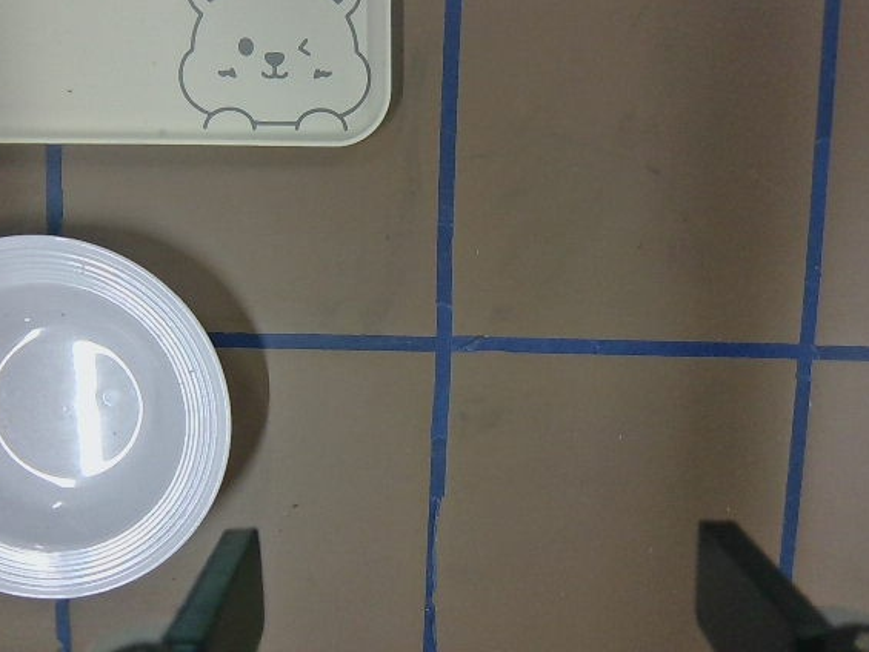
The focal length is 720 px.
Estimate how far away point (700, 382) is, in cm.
47.0
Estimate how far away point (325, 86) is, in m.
0.439
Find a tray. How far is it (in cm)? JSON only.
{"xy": [82, 20], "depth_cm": 43.0}
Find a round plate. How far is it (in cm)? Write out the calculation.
Location: (71, 412)
Edges: (79, 242), (79, 597)
Apparent span = 597 − 242 = 355 px
Physical span ≈ 22.4 cm
Depth = focal length × physical span / apparent span = 720 × 22.4 / 355 = 45.4 cm
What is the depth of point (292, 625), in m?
0.482
